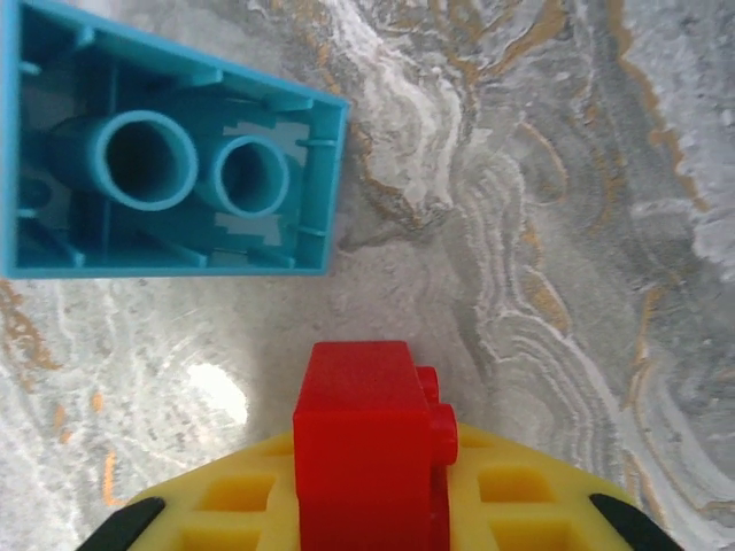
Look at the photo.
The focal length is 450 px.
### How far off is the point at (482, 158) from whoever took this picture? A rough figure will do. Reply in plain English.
It's roughly 9 centimeters from the lens.

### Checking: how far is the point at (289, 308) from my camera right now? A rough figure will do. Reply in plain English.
Around 9 centimeters.

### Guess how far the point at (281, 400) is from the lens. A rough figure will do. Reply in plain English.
Depth: 9 centimeters.

